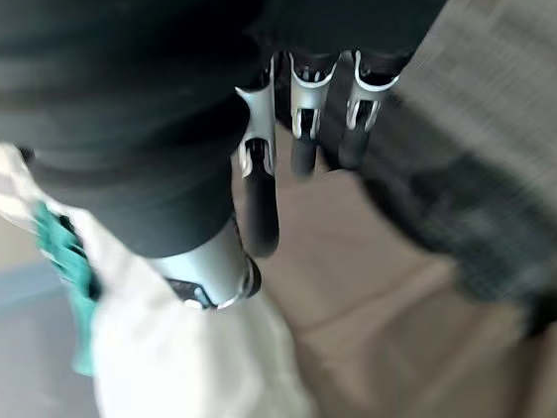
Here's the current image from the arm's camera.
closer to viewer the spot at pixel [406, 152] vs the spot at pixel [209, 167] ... The spot at pixel [209, 167]
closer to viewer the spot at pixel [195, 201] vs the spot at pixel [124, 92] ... The spot at pixel [124, 92]
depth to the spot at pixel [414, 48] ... 9 centimeters
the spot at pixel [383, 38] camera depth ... 8 centimeters
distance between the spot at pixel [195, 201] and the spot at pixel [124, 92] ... 3 centimeters
